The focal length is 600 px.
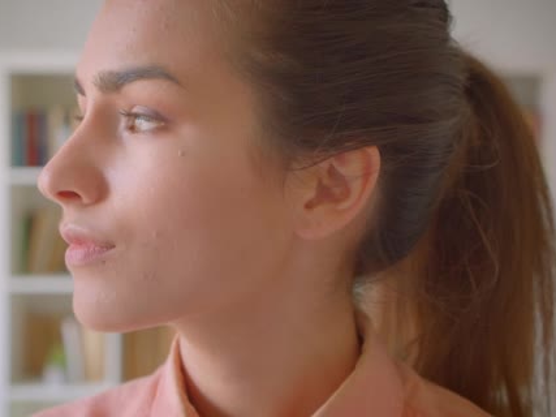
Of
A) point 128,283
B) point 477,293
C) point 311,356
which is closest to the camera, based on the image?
point 128,283

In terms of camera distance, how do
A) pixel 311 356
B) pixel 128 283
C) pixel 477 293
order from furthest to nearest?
pixel 477 293, pixel 311 356, pixel 128 283

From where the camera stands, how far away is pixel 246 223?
2.15 feet

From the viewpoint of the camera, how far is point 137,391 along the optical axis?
85 centimetres

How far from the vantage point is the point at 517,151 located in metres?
0.92

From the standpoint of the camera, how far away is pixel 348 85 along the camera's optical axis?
69cm

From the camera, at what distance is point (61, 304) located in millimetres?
2326

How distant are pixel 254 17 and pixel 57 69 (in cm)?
159

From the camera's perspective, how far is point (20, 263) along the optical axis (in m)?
2.12

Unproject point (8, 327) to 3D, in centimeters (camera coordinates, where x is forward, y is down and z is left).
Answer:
(205, 41, 93)

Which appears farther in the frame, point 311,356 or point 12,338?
point 12,338

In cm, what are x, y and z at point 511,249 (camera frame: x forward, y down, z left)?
(94, 6, -36)

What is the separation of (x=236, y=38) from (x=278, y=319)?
332mm

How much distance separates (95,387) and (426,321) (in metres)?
1.50

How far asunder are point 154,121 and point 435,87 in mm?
354

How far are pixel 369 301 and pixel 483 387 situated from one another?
22 centimetres

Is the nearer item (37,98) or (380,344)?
(380,344)

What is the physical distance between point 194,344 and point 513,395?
1.78ft

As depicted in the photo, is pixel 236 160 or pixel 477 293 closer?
pixel 236 160

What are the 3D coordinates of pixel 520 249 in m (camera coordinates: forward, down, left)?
(0.93, 0.06, -0.37)

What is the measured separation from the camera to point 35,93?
2323 mm

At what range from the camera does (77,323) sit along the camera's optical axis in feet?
7.19

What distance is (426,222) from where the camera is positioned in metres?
0.88
